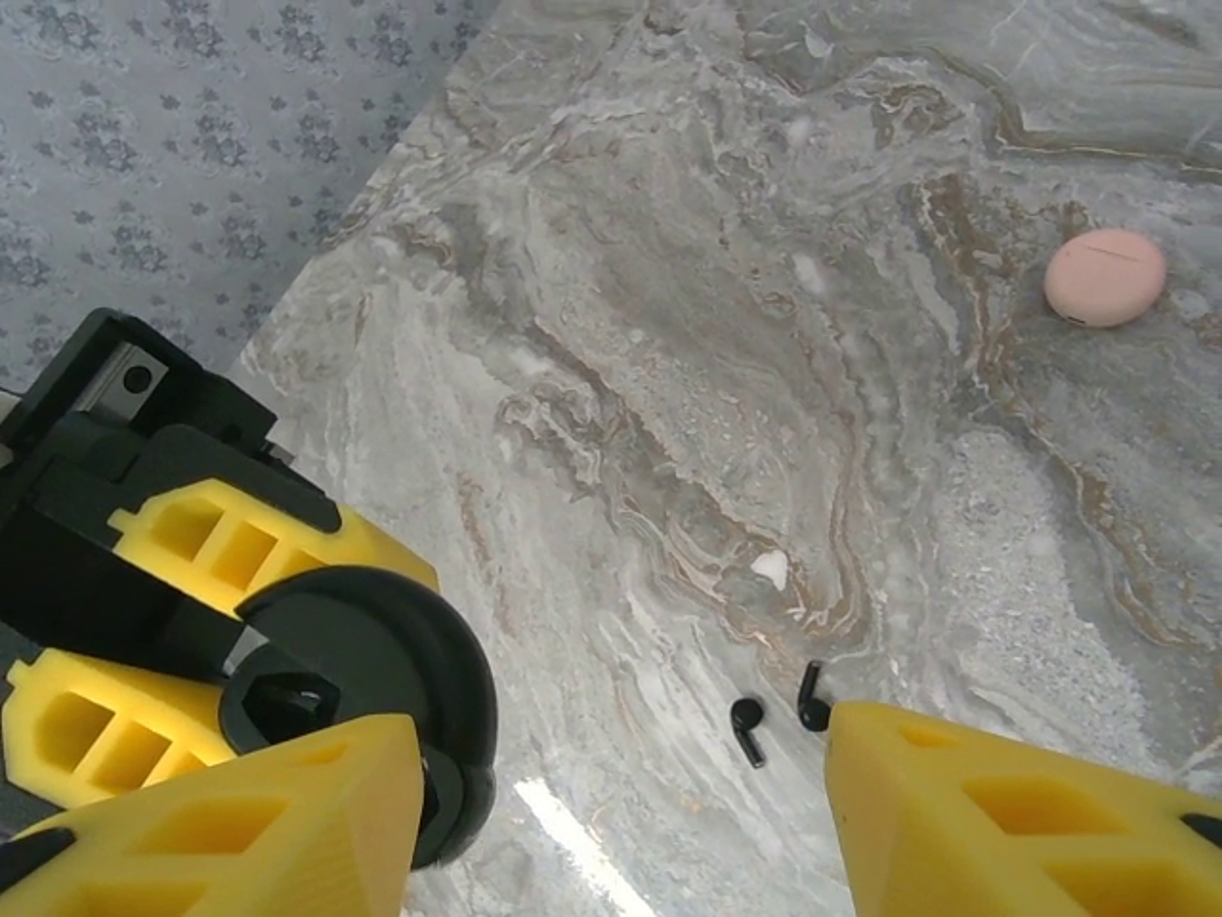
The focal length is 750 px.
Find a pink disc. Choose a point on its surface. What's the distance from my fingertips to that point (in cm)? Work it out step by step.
Where the fingertips would meet: pixel (622, 741), depth ≈ 9.3 cm
Pink disc: pixel (1106, 277), depth ≈ 35.2 cm
Ahead = object depth - fingertip depth = 35.2 - 9.3 = 25.9 cm
Right of the fingertips ≈ 23.4 cm
Down from the fingertips ≈ -12.2 cm
Total distance = √(ahead² + right² + down²) = √(25.9² + 23.4² + (-12.2)²) = 37.0 cm
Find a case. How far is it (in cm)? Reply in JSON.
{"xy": [365, 660], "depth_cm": 11.7}
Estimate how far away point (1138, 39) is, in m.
0.41
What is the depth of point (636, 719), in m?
0.40
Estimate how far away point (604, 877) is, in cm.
38.1
